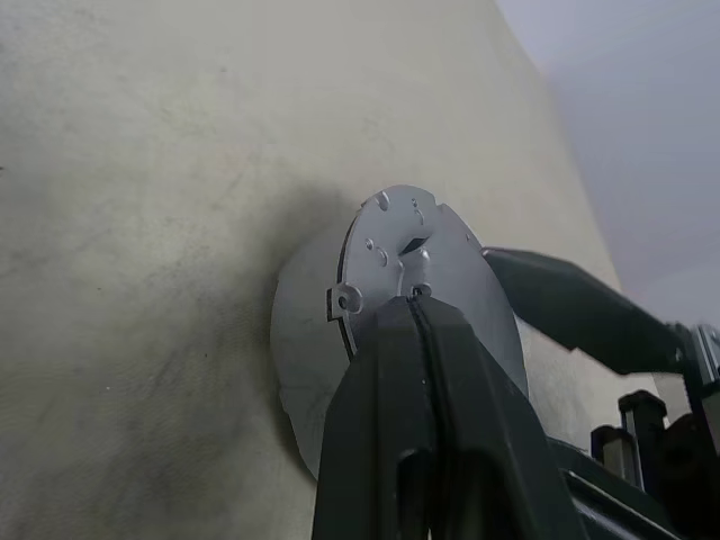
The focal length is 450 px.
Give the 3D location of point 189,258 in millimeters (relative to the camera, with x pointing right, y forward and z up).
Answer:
(-45, 117, 4)

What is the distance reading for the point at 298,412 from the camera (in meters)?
0.111

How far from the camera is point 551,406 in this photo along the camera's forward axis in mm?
244

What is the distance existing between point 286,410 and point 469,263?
74mm

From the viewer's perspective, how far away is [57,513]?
0.258 ft

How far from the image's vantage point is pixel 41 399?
0.270ft

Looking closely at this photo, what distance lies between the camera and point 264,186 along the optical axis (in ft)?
0.486

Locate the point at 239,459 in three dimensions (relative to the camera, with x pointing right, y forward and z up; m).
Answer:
(-0.030, 0.107, -0.046)

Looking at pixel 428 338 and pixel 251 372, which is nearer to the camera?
pixel 428 338

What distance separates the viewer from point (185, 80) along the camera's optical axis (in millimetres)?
138

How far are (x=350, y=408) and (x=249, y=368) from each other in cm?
6.1

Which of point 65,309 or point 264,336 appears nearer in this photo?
point 65,309

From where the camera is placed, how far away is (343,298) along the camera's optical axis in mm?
101

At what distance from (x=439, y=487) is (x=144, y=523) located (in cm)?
6.5

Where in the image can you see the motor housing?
[302,339]

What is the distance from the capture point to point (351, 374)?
0.231 feet

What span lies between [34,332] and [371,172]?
0.148 metres

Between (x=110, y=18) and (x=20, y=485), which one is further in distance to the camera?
(x=110, y=18)
